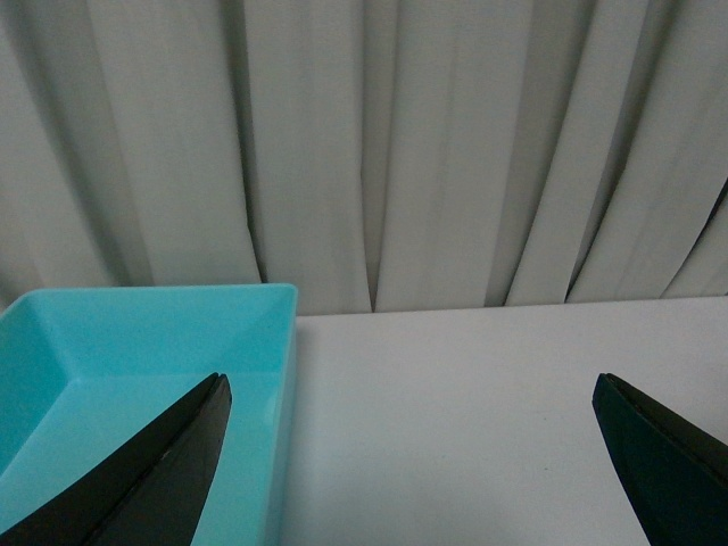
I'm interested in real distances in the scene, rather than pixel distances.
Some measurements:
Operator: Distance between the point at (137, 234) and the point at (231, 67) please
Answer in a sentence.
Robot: In the real scene, the point at (137, 234) and the point at (231, 67) are separated by 20.9 cm, point to point.
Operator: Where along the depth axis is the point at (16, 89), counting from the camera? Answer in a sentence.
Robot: The point at (16, 89) appears at a camera distance of 38.1 cm.
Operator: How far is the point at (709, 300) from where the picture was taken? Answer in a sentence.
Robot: The camera sees the point at (709, 300) at a depth of 58.1 cm.
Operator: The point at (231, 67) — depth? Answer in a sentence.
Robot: Looking through the camera, the point at (231, 67) is about 39.3 cm away.
